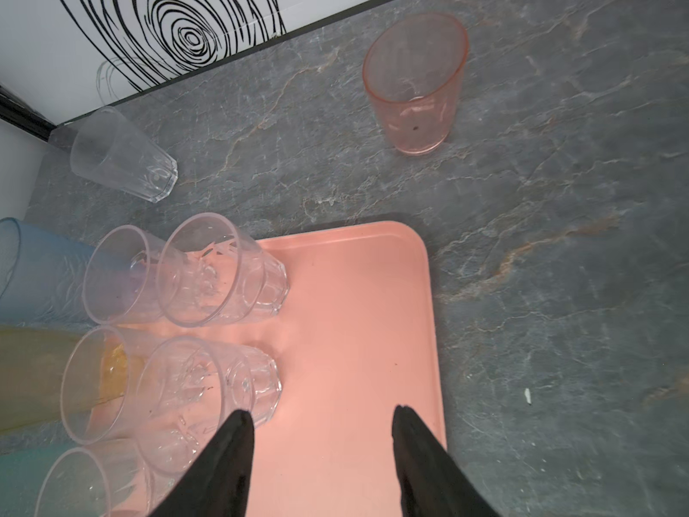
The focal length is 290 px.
Point [507, 63] has a depth from the camera of 27.6 cm.
The segment joining point [507, 63] and point [511, 17] has a length of 4.9 cm.
The range from the camera to point [358, 295] is 26.2 cm.
The distance between the lens and point [162, 136] is 41.5 cm.
From the viewpoint of this photo, point [180, 259] is 23.9 cm away.
The range from the camera to point [454, 237] is 25.3 cm.
A string stretched from point [454, 237] to point [162, 136] would measure 43.2 cm.
Relative to the camera, point [480, 140] sits at a depth of 26.6 cm.
